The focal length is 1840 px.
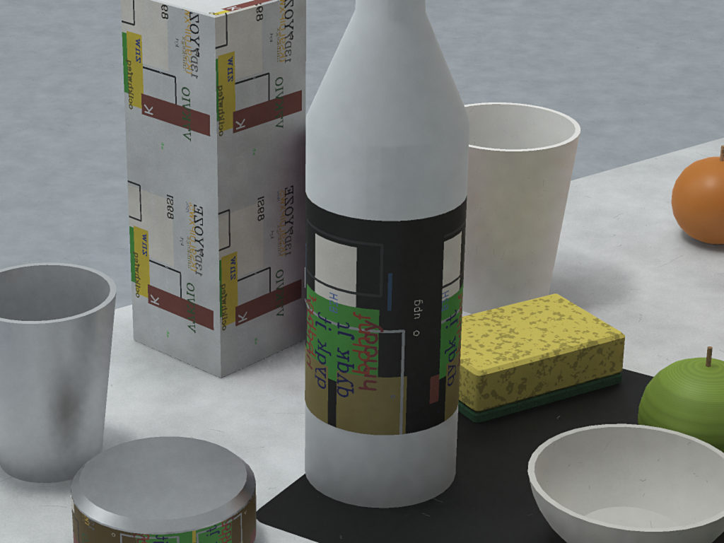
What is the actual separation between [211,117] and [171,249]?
91 millimetres

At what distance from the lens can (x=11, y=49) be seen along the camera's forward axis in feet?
15.821

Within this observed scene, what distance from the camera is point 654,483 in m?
0.893

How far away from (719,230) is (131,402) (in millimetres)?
414

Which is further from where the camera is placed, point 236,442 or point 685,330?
point 685,330

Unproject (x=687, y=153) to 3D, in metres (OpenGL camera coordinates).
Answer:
(0.242, 0.088, -1.371)

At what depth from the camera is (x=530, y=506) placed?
0.897 meters

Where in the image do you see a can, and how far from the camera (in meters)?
[165,494], 0.834 meters

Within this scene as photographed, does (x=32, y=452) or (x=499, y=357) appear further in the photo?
(x=499, y=357)

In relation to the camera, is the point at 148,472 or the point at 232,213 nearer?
the point at 148,472

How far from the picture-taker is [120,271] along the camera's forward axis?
3495 mm

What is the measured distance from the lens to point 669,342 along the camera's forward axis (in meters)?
1.070

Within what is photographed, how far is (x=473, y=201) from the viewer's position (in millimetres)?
1064

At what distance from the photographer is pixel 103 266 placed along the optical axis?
351.6 centimetres

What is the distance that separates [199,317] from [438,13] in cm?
427.4

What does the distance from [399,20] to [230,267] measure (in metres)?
0.227

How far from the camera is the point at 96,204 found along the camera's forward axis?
3812 mm

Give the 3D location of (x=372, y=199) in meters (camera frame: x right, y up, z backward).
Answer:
(0.005, 0.032, -0.830)
